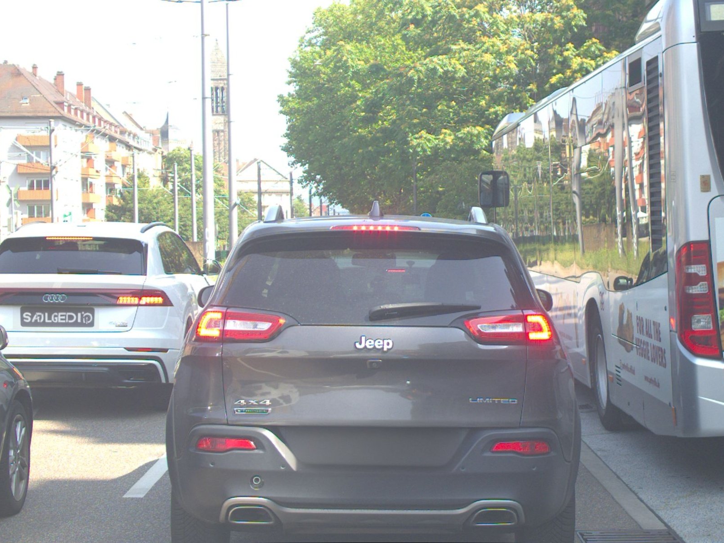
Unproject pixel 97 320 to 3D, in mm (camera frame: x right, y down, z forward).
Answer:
(-2146, 391, 12619)

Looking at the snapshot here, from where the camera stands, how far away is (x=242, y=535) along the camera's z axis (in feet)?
22.7

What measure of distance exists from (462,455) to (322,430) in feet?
1.90

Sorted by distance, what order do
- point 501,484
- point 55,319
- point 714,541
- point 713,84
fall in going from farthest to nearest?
point 55,319 > point 713,84 > point 714,541 > point 501,484

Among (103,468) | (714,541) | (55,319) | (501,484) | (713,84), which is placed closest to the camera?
(501,484)

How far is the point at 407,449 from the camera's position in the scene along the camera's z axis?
21.1ft

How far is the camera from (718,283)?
8.76 m

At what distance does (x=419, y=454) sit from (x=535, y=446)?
1.58ft

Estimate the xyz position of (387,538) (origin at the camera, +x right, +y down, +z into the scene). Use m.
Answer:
(0.11, 1.14, 6.63)

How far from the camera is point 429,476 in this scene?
6.34 metres

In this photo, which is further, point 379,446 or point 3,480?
point 3,480

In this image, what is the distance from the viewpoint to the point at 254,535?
6633mm

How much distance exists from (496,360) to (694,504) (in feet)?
10.3

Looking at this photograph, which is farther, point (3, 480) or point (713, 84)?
point (713, 84)

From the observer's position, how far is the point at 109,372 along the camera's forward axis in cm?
1272

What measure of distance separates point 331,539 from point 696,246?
3284mm

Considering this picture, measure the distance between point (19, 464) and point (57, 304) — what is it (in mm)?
4592

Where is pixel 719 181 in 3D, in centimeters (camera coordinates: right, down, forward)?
(201, -50, 869)

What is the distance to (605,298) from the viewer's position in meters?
12.2

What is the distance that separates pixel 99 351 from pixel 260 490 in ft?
21.7

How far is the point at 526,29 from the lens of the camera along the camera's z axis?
6406 cm

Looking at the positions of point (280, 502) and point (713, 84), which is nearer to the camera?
point (280, 502)

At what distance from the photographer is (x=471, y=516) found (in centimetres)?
627
